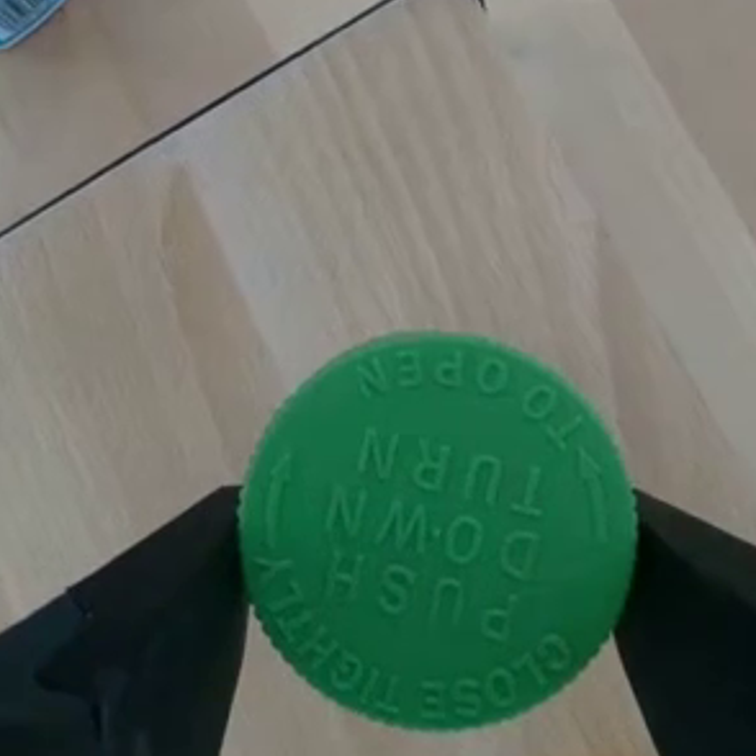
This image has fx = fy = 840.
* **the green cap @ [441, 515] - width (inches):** 1.6
